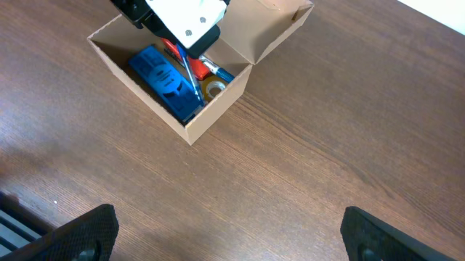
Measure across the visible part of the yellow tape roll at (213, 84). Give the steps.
True size ≈ 4.0 cm
Opposite edges: (203, 93), (220, 78)
Size in the image = √((220 - 203)² + (93 - 78)²) = 23 px
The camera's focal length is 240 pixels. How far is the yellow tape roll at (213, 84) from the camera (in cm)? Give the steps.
Distance from the camera = focal length × true size / size in the image = 240 × 4.0 / 23 = 41.7 cm
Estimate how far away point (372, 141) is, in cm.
43.0
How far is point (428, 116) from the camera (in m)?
0.46
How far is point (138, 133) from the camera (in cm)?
39.4
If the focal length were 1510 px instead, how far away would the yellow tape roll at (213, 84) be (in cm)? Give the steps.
Distance from the camera = focal length × true size / size in the image = 1510 × 4.0 / 23 = 262.6 cm
